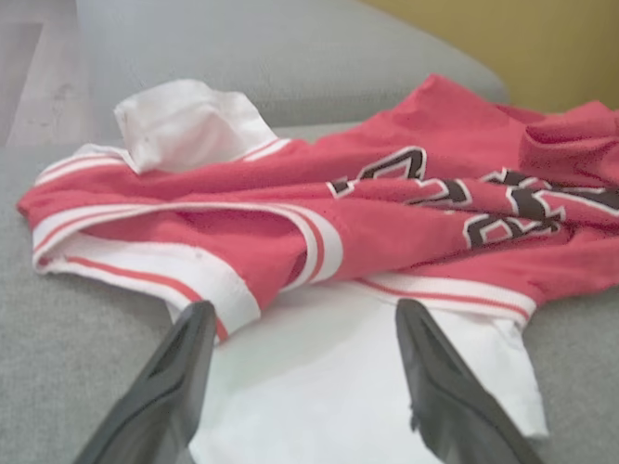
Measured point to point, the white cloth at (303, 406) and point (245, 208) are 8.2 centimetres apart.
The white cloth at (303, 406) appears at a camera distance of 14.9 centimetres.
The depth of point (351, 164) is 25.2 centimetres.
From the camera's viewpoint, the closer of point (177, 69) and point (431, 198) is point (431, 198).
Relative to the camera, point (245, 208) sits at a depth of 18.6 centimetres.
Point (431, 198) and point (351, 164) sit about 4.8 centimetres from each other.
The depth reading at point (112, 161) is 23.6 centimetres.
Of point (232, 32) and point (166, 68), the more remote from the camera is point (232, 32).
